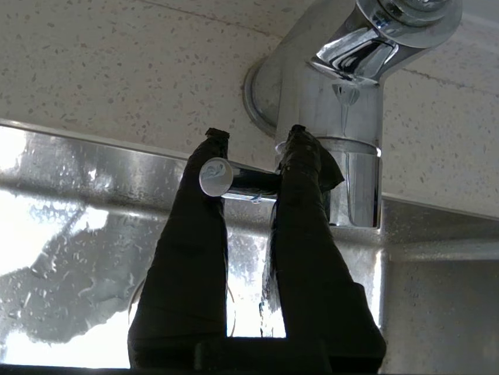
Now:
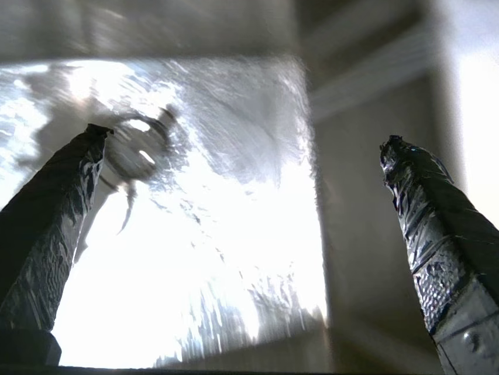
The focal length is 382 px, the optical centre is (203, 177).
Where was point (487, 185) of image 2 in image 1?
out of view
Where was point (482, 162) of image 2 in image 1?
out of view
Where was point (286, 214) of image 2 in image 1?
out of view
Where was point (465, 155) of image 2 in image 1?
out of view
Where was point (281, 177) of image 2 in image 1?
out of view
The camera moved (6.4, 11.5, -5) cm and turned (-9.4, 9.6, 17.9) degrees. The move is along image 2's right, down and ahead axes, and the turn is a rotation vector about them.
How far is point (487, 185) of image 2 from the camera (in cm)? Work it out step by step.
In image 1: out of view, so can't triangulate
Depth by eye: about 34.5 cm
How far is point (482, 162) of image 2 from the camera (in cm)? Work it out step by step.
In image 1: out of view, so can't triangulate
Depth by eye: about 34.4 cm
